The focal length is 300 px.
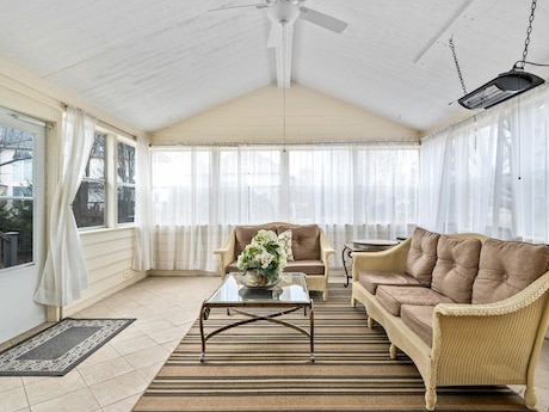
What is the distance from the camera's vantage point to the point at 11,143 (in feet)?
9.73

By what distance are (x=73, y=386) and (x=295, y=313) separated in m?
2.05

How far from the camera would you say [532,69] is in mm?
2798

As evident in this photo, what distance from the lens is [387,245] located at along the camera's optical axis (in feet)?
13.3

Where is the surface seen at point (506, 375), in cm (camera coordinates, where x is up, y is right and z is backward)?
(-102, 140, -172)

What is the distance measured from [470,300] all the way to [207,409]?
2020 mm

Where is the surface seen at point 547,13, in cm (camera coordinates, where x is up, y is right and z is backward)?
(142, 203, -223)

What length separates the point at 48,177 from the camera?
10.8ft

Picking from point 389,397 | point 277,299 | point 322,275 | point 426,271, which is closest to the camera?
point 389,397

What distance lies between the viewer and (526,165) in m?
2.84

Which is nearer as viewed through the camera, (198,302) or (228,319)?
(228,319)

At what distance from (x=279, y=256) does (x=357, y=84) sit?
307 cm

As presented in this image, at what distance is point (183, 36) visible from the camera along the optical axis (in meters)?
3.28

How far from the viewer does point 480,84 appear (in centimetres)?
328

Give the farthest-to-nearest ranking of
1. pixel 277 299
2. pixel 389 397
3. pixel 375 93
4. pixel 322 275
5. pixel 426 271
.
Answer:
pixel 375 93
pixel 322 275
pixel 426 271
pixel 277 299
pixel 389 397

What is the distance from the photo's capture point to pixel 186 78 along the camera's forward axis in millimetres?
4105

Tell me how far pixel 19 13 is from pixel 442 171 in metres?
4.77

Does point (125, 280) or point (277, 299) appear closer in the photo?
point (277, 299)

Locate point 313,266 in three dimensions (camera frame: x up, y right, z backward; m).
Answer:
(-0.78, 0.50, -3.77)

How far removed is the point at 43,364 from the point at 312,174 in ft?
13.5

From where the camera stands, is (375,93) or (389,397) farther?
(375,93)

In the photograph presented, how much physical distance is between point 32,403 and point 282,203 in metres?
3.90

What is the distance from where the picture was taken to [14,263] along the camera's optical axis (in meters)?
2.94
